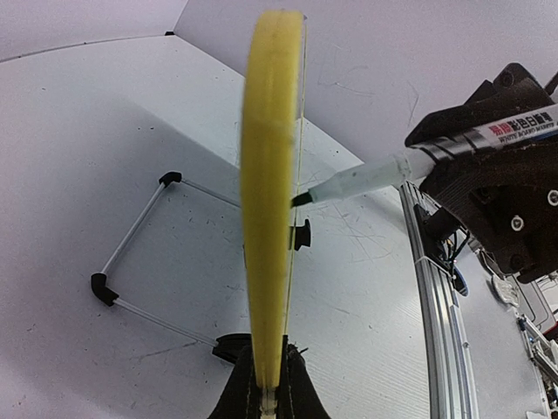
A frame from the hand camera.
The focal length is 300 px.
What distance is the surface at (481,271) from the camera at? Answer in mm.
676 millimetres.
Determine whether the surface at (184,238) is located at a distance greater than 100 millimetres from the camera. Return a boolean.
True
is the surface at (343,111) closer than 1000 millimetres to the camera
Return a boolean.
True
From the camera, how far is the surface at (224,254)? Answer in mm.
278 millimetres.
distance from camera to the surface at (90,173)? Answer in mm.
250 millimetres.
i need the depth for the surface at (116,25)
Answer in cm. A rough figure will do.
49 centimetres.
